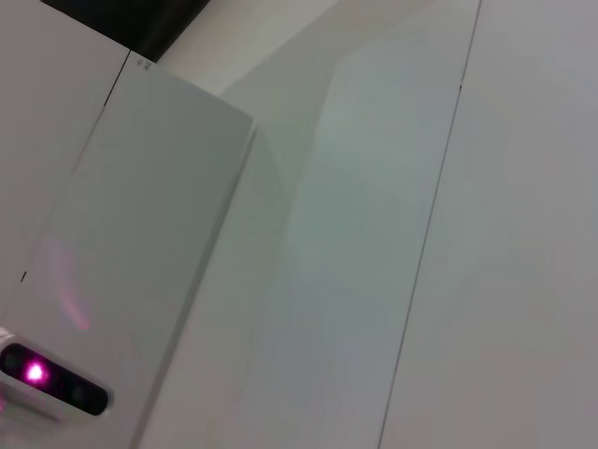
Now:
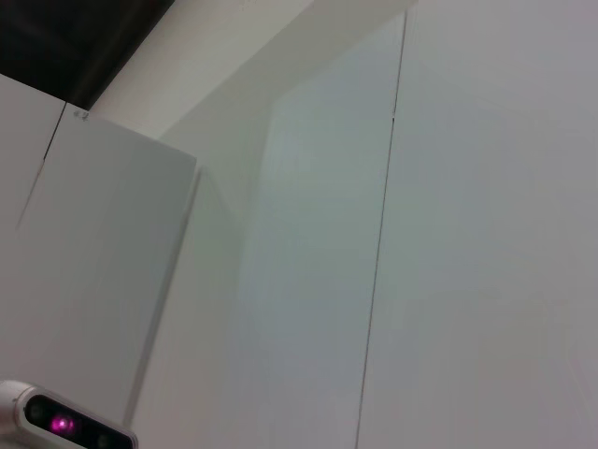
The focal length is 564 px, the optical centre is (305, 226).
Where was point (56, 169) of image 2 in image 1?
[115, 117]
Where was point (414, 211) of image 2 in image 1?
[473, 185]
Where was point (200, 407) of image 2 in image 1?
[234, 364]
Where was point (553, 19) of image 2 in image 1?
out of view
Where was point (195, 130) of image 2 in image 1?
[254, 89]
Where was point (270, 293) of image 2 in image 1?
[313, 258]
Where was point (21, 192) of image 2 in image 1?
[81, 136]
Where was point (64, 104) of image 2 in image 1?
[129, 52]
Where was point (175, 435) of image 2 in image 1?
[208, 388]
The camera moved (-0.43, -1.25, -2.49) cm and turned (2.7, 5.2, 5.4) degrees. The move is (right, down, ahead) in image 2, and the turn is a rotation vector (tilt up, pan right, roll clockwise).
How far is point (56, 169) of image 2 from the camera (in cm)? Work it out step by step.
Same point in image 1: (115, 117)
Lens distortion: small
With the camera's turn undone = (115, 117) rotated by (-2.7, -5.2, -5.4) degrees = (49, 162)
Parallax in x = 49 − 56 = -7 px, too small to triangulate
Depth by eye ≈ 123.6 cm
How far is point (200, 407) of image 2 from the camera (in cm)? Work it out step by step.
Same point in image 1: (234, 364)
Lens distortion: small
With the camera's turn undone = (234, 364) rotated by (-2.7, -5.2, -5.4) degrees = (195, 404)
Parallax in x = 195 − 200 = -5 px, too small to triangulate
Depth by eye ≈ 99.1 cm
